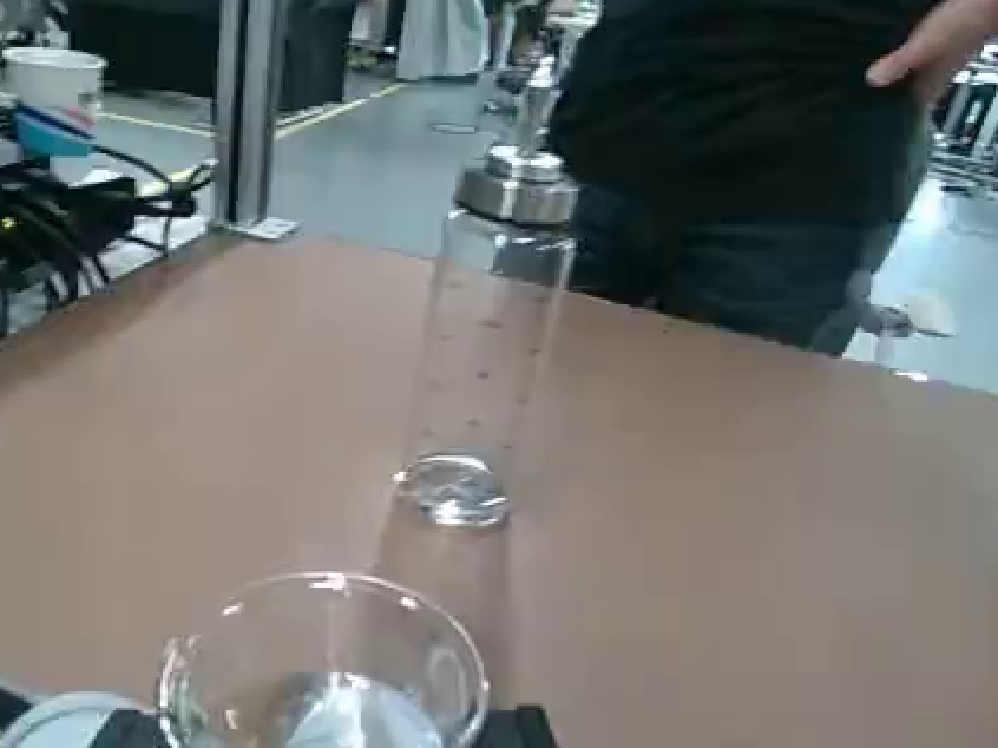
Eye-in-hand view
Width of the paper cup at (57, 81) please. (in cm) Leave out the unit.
5.8

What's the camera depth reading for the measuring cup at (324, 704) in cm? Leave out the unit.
15.2

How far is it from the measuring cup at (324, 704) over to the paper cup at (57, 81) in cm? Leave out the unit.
64.9

